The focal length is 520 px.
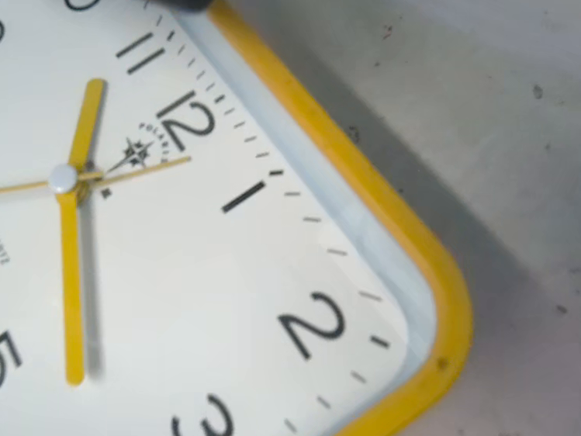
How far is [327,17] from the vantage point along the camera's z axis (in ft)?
0.548

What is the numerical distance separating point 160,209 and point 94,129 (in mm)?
27

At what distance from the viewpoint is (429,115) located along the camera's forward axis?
153 millimetres

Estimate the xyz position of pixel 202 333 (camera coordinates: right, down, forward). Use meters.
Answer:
(-0.018, 0.021, 0.101)

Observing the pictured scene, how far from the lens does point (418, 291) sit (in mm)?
98

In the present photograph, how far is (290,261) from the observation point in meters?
0.107

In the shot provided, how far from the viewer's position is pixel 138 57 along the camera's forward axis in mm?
128

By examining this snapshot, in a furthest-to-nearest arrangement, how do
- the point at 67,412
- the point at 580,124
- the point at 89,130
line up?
the point at 580,124 > the point at 89,130 > the point at 67,412

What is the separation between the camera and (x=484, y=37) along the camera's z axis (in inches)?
6.46

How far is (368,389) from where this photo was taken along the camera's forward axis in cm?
9.4

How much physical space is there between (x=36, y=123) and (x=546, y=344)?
5.03 inches

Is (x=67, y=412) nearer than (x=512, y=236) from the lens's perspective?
Yes

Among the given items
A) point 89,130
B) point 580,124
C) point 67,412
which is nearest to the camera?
point 67,412

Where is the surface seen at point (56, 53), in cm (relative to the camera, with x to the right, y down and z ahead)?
(-6.1, -4.0, 12.8)

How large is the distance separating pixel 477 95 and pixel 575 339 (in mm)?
63

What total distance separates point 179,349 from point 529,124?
10.8cm

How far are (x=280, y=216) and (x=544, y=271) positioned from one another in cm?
6.6

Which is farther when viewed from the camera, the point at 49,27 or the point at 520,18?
the point at 520,18

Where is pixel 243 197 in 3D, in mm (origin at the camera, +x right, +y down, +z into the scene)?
(-11, -4, 113)

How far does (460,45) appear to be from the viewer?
0.163 m

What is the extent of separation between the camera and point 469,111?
6.07 inches

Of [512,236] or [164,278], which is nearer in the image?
[164,278]

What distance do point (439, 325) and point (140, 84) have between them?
0.274 feet
